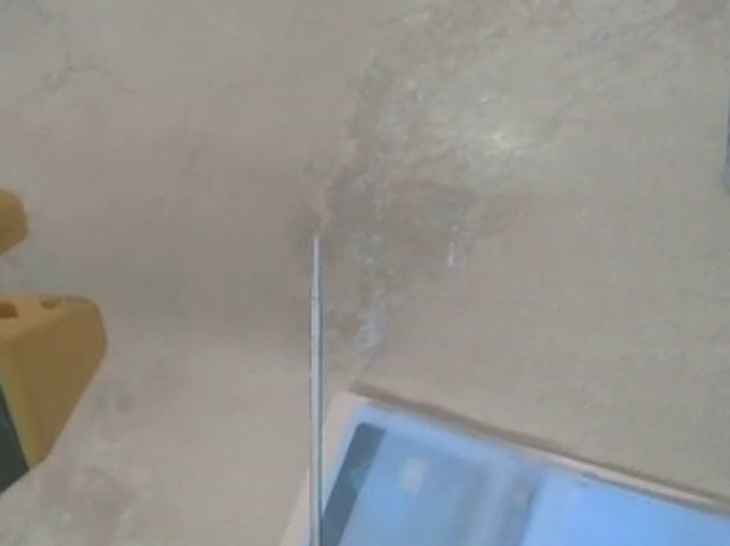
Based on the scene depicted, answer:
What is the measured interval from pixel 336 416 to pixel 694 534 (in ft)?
0.443

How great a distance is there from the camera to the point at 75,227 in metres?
0.486

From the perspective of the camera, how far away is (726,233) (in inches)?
10.32

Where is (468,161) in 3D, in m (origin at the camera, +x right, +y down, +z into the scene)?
(0.040, -0.043, 0.333)

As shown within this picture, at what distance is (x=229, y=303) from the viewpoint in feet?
1.250

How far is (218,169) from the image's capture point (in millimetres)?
427

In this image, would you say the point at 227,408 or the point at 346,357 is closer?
the point at 346,357

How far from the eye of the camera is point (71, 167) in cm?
51.8

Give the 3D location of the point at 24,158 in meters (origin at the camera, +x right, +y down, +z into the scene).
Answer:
(-0.231, -0.077, 0.562)

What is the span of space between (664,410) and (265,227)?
0.661 feet

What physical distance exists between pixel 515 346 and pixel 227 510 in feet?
0.442

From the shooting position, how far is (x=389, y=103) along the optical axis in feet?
1.224

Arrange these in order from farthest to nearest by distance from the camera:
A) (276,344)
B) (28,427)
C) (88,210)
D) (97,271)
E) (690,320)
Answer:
(88,210) → (97,271) → (276,344) → (690,320) → (28,427)

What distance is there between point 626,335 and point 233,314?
0.585 feet

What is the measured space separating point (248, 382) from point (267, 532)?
0.217ft

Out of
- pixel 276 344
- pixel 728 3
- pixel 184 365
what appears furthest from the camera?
pixel 184 365

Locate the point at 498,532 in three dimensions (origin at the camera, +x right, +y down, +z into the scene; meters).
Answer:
(0.041, 0.079, 0.255)

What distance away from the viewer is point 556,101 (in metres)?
0.321

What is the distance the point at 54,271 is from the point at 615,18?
0.330 m

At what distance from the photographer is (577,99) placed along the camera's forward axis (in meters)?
0.316

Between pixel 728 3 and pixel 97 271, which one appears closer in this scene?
pixel 728 3

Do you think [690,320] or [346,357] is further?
[346,357]

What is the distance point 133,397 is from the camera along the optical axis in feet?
1.288
